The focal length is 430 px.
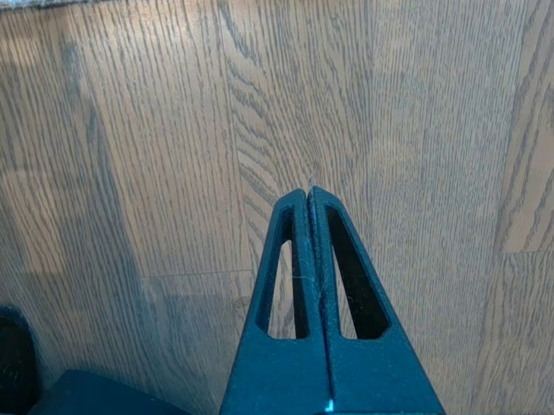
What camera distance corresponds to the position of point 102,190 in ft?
1.384

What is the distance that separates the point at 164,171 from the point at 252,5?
0.167m

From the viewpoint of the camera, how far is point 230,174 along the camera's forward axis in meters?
0.411

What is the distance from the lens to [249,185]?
41.4cm

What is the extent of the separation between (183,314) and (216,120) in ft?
0.719

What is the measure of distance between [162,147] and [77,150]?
0.267ft

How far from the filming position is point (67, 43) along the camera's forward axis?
0.370 metres

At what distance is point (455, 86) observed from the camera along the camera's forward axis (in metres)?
0.374

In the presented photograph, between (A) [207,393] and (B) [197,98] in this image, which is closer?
(B) [197,98]

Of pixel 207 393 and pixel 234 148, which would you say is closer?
pixel 234 148

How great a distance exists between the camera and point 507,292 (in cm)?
45.3

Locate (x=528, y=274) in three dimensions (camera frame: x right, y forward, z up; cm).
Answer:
(26.0, 44.5, -6.9)

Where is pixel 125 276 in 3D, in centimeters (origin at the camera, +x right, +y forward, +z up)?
(-16.2, 46.0, -7.5)

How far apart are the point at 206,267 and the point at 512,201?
0.308m

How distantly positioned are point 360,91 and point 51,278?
373mm

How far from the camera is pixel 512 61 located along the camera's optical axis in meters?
0.366

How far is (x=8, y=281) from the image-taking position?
0.468 metres

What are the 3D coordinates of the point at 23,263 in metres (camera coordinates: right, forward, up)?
(-0.272, 0.458, -0.060)

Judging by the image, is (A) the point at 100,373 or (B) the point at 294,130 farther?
(A) the point at 100,373

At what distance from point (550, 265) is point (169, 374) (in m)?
0.438

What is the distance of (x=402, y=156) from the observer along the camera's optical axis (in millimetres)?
399
